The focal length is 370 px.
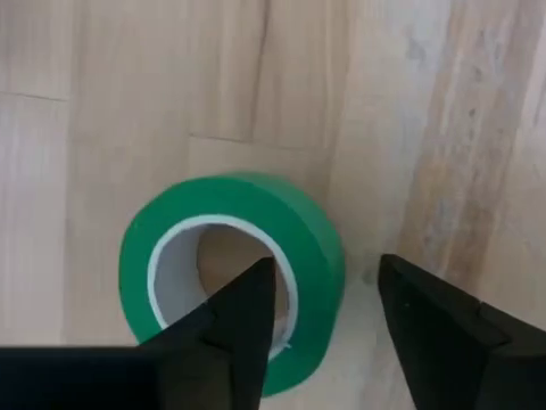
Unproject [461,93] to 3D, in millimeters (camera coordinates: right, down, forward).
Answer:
(45, -27, 86)

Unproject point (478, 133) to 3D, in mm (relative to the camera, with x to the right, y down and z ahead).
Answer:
(50, -17, 86)

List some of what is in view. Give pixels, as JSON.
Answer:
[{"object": "green tape roll", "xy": [230, 273]}]

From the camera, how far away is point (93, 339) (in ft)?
0.424

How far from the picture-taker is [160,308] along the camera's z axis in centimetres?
9.5

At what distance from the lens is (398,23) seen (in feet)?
0.285

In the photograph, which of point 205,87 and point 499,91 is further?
point 205,87

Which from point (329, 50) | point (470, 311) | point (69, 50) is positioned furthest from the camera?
point (69, 50)

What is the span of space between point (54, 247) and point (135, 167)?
44mm

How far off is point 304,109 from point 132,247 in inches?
2.23

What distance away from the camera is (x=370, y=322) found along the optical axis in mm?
101

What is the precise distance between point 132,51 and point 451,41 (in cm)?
8.6

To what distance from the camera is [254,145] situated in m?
0.102

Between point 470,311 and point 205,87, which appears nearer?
point 470,311

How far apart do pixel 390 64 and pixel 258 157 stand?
41 mm

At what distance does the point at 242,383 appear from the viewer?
0.066 m

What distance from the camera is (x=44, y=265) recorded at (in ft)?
0.426

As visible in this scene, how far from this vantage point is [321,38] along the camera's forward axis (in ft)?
0.303
